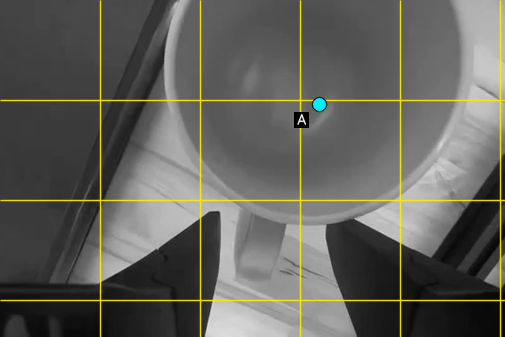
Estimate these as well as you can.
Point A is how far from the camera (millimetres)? The depth of point A is 143 millimetres.
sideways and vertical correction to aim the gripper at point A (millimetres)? Relative to where the gripper currently aims, point A lies 24 millimetres right and 35 millimetres up.
